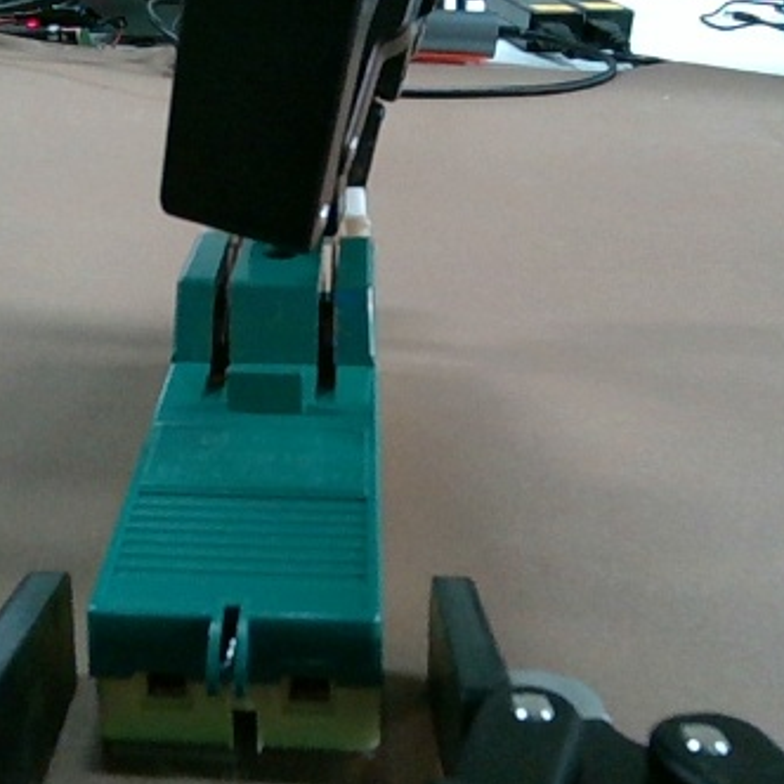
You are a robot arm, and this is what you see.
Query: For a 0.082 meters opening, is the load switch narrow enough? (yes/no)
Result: Yes
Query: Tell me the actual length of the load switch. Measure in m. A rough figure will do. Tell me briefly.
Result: around 0.09 meters
